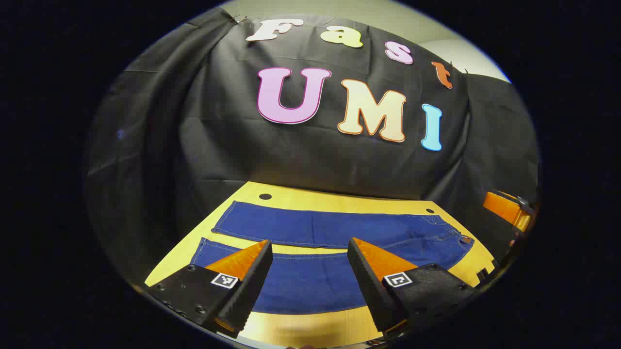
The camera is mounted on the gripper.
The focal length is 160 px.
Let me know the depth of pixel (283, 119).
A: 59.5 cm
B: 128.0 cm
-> A: 59.5 cm
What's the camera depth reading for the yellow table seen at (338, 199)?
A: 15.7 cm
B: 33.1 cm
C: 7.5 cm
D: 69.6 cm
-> D: 69.6 cm
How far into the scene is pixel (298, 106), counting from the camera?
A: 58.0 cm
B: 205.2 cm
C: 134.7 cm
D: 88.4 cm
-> A: 58.0 cm
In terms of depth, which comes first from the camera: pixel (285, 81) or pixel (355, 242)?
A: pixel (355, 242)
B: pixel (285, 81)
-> A: pixel (355, 242)
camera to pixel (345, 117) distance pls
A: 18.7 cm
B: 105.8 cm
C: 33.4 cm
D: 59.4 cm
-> D: 59.4 cm
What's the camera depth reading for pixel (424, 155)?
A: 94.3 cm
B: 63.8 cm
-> B: 63.8 cm
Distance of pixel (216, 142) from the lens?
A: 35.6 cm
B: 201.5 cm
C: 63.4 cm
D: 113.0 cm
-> C: 63.4 cm
